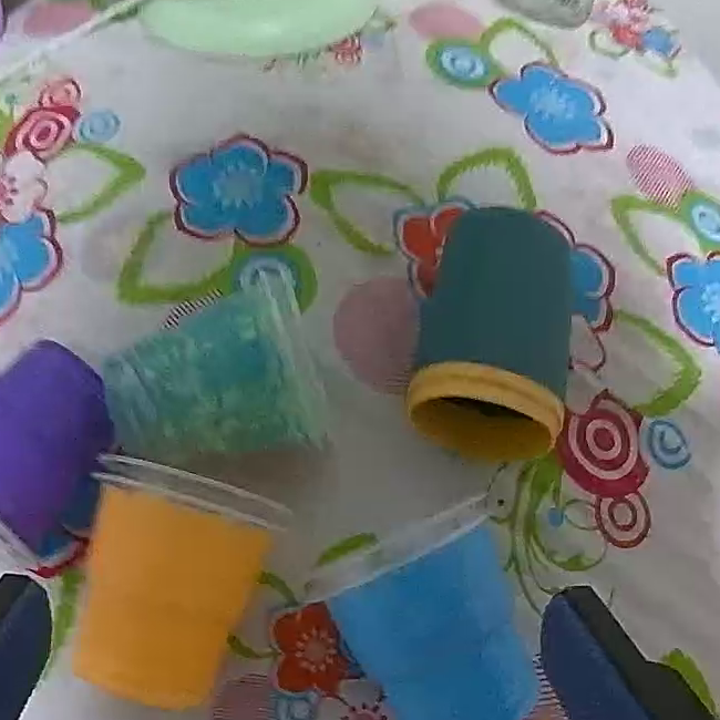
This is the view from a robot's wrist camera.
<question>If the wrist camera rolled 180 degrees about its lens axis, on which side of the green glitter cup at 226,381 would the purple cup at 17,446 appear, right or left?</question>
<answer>right</answer>
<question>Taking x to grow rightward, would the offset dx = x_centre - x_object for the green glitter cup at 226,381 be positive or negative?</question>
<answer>positive</answer>
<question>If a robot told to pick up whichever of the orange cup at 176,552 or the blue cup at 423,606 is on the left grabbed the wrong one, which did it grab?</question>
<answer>the blue cup</answer>
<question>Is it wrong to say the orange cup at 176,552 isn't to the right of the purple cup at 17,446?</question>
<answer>yes</answer>
